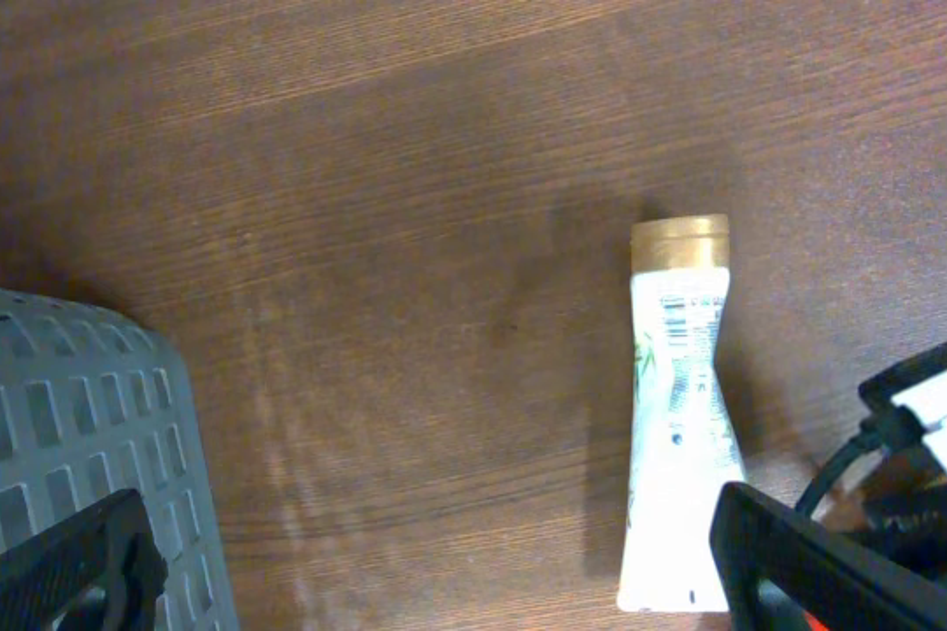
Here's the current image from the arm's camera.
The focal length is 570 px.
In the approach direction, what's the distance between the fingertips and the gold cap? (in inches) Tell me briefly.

The gold cap is 8.2 inches ahead.

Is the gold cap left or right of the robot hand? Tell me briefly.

Should be right.

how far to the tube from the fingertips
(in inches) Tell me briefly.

9.5 inches away.

